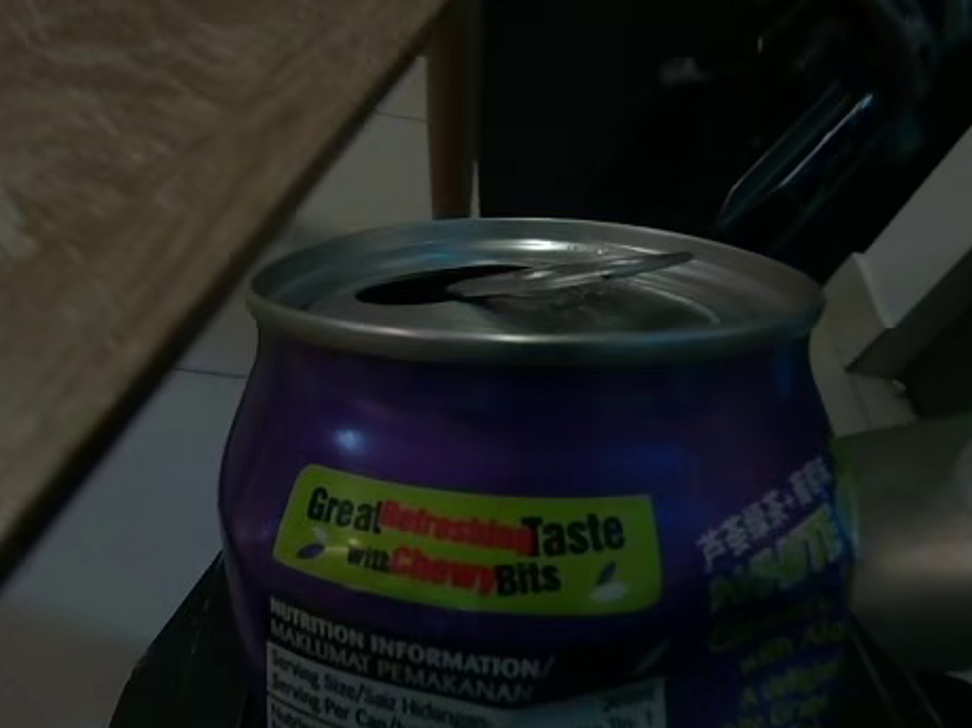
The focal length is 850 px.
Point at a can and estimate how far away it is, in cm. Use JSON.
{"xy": [538, 553], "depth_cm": 5.5}
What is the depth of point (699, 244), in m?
0.085
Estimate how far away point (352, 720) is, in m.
0.058
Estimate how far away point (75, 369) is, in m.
0.124
